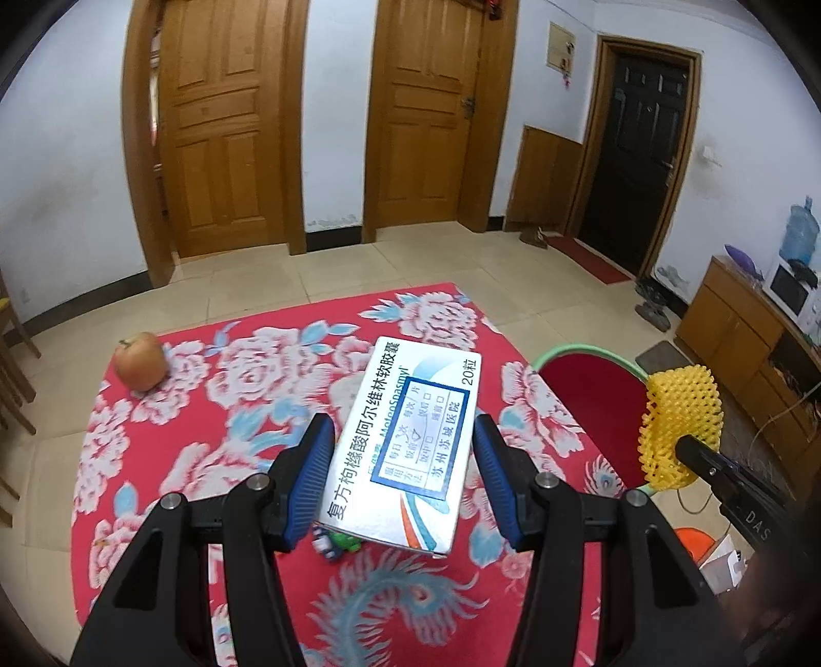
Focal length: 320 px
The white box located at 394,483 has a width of 0.046 m.
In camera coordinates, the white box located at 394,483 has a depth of 0.100 m.
